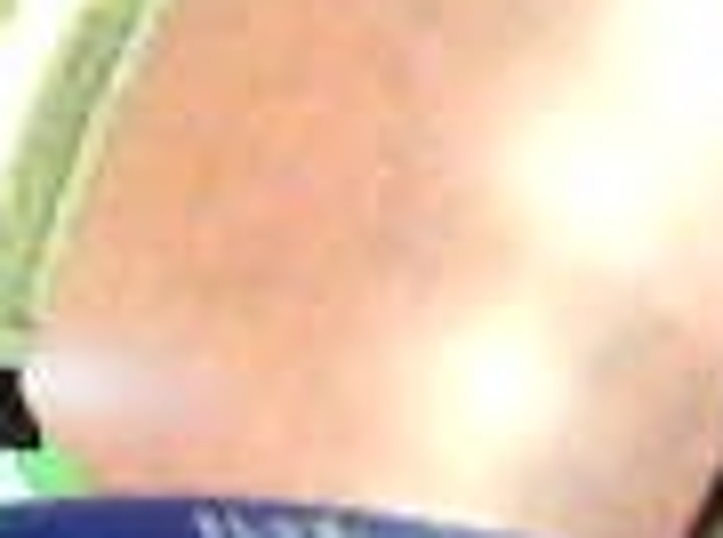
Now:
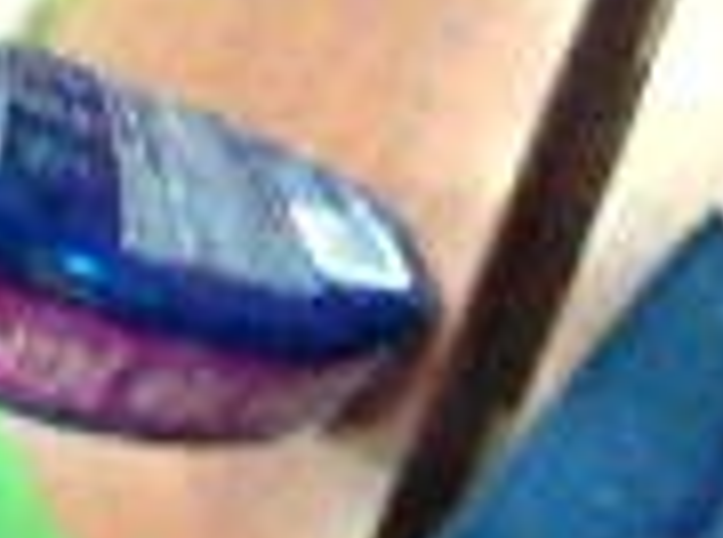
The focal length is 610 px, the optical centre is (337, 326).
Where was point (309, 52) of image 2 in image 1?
[495, 190]
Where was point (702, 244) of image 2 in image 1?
out of view
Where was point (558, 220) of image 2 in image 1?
out of view
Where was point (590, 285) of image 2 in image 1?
out of view
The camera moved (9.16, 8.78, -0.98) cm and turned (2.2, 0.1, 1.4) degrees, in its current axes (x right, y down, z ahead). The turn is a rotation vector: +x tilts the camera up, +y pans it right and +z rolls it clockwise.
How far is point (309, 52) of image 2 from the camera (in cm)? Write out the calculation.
In image 1: (495, 190)
Lens distortion: too large to triangulate
Depth ≈ 30.6 cm
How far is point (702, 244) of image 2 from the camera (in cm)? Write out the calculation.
In image 1: out of view, so can't triangulate
Depth ≈ 13.5 cm
